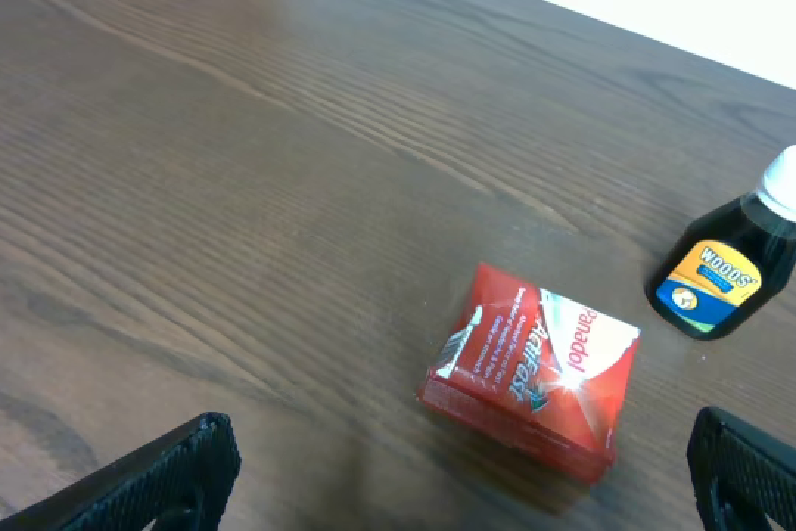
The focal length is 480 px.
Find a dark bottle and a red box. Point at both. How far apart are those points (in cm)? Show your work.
Dark bottle: at (724, 270), depth ≈ 23.4 cm
Red box: at (528, 373), depth ≈ 20.3 cm
Gap across the image ≈ 11.0 cm
Depth gap = 23.4 - 20.3 = 3.1 cm
Total distance = sqrt(gap across the image^2 + depth gap^2) = sqrt(11.0^2 + 3.1^2) = 11.4 cm
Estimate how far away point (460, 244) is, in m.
0.290
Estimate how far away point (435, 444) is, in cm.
21.3
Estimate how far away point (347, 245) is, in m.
0.275
